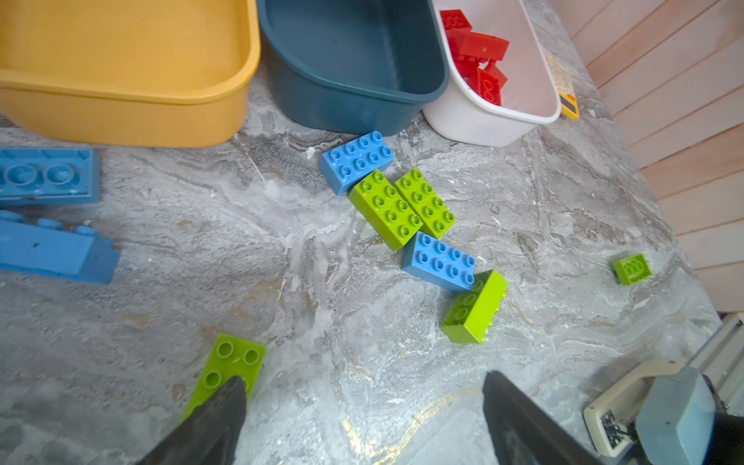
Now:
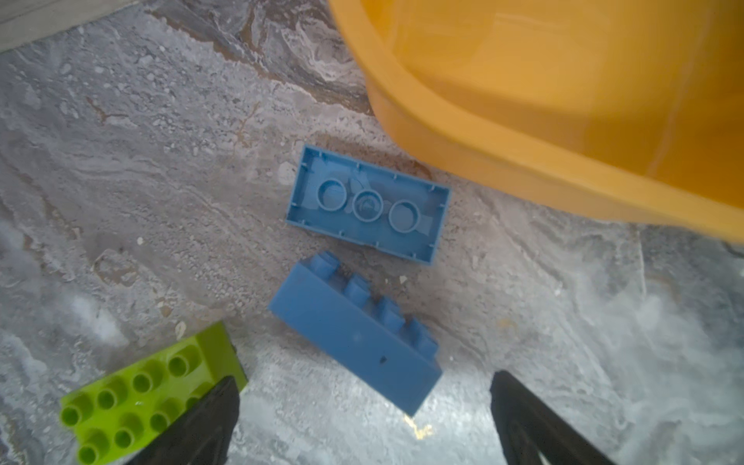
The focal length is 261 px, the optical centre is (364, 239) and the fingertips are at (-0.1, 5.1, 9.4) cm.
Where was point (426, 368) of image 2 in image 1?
[80, 240]
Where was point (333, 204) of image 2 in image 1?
out of view
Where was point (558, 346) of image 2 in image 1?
[225, 224]
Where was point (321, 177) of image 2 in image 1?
out of view
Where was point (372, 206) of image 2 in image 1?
[26, 173]
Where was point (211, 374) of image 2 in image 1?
out of view
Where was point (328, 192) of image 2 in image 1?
out of view
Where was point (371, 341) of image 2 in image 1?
[21, 237]
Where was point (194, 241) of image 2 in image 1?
out of view
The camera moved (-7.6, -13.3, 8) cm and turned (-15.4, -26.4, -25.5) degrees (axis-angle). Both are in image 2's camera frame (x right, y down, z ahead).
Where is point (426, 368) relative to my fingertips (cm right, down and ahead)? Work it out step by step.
Same point in image 1: (80, 240)
Lens distortion: small
Corrected for the turn = (80, 240) rotated by (15.4, 26.4, 25.5) degrees = (283, 103)
Shift in y = 103 - 368 = -265 px
Pixels from centre = 103 - 239 = -136 px
Depth = (focal length * move down - pixels from centre * move ahead) / shift = (261 * (-13.3) - (-136) * 8) / (-265) = (-3471.3 - (-1088)) / (-265) = -2383.3 / (-265) = 9.0 cm
Right of the camera ~ 2.1 cm
Down from the camera ~ 4.1 cm
Offset = (right, down, depth) - fingertips = (2.1, 4.1, 9.0) - (-0.1, 5.1, 9.4) = (2.2, -1.0, -0.4) cm
If I closed now, would that point be between the fingertips? maybe
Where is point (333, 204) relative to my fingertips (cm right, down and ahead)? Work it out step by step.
Same point in image 1: out of view, so can't triangulate
Depth by eye ~ 11.3 cm
Right of the camera = (x - centre x) * depth / focal length = (333 - 364) * 11.3 / 261 = -1.3 cm
Down from the camera = (y - centre y) * depth / focal length = (204 - 239) * 11.3 / 261 = -1.5 cm
Offset = (right, down, depth) - fingertips = (-1.3, -1.5, 11.3) - (-0.1, 5.1, 9.4) = (-1.2, -6.6, 1.9) cm
If I closed now, would that point be between the fingertips? no
